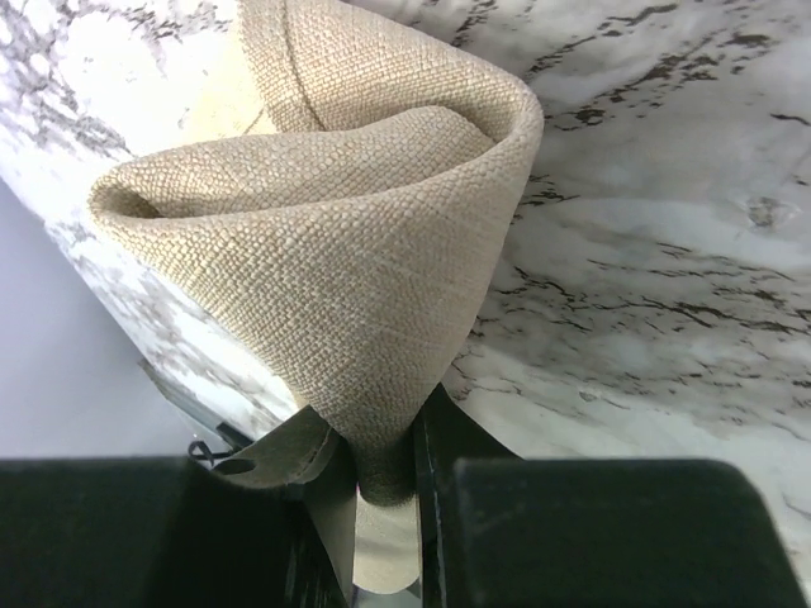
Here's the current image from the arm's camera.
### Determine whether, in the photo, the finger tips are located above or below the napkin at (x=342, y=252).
Below.

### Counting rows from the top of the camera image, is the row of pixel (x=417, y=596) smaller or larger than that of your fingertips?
Larger.

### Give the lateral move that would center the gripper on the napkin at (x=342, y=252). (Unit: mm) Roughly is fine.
Left: 4 mm.

